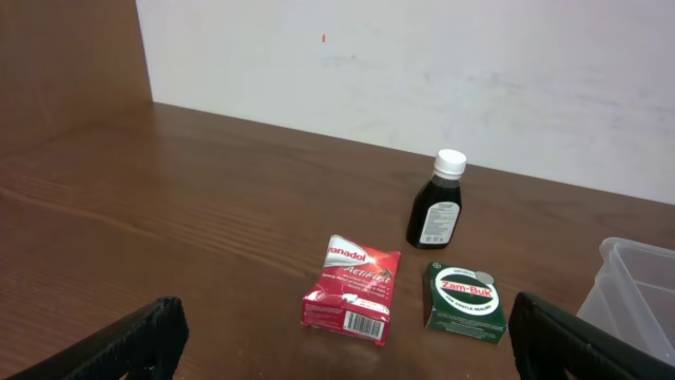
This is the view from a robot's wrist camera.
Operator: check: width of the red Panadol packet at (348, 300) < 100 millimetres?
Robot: Yes.
